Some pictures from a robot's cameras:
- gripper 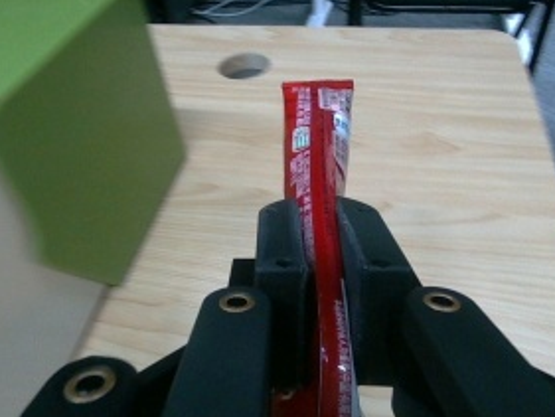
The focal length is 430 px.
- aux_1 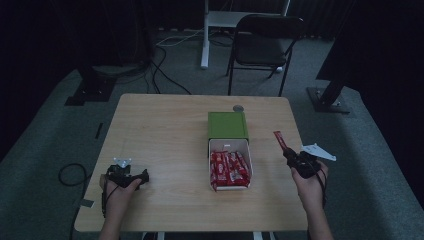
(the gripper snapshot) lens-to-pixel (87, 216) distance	211mm
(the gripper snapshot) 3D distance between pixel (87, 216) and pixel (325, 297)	162mm
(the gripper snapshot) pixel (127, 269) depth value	251mm
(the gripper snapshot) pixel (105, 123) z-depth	221mm
